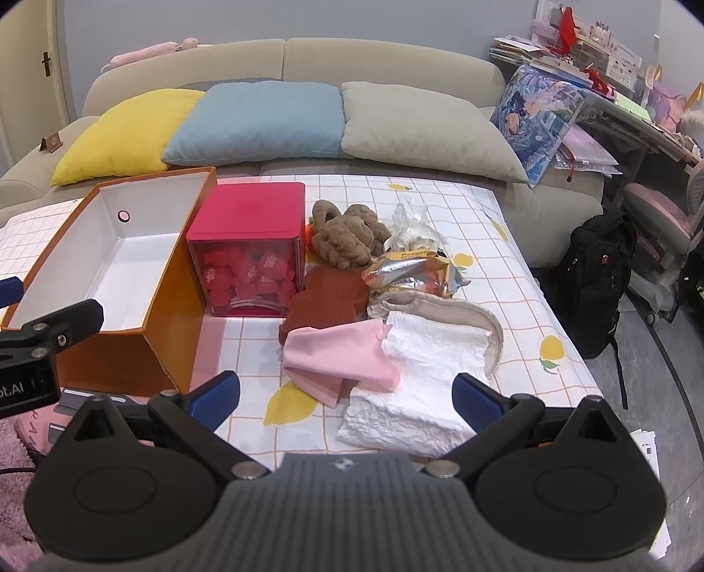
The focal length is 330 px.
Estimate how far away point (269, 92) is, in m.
0.743
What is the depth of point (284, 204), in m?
0.353
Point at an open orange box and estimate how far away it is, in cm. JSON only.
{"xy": [131, 347], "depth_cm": 23.5}
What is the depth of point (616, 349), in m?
0.865
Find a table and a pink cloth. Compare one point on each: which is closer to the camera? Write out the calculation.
Table: at (505, 263), depth ≈ 49.6 cm
Pink cloth: at (341, 359), depth ≈ 29.9 cm
Comparison: 29.9 < 49.6
Answer: pink cloth
